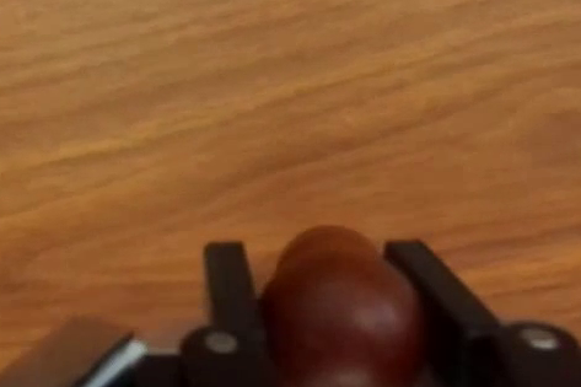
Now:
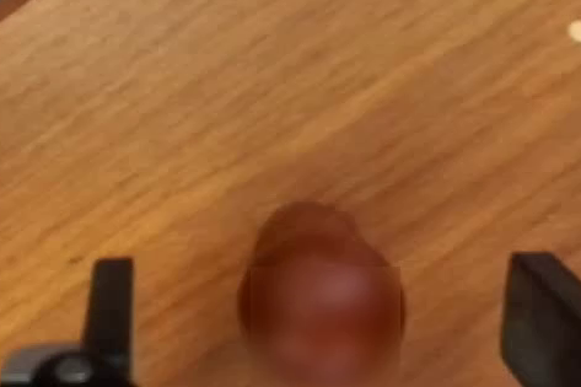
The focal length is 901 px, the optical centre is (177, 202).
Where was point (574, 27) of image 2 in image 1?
out of view
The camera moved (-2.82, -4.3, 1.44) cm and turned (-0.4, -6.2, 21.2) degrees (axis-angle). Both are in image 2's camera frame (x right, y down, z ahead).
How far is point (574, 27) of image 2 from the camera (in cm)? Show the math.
In image 1: out of view, so can't triangulate
Depth ~ 18.3 cm
